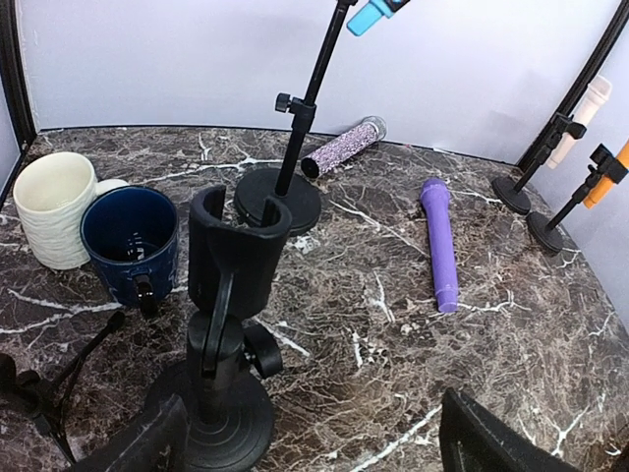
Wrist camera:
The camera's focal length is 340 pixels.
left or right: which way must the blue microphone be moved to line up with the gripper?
left
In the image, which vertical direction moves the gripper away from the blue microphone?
down
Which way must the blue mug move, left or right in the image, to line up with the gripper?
right
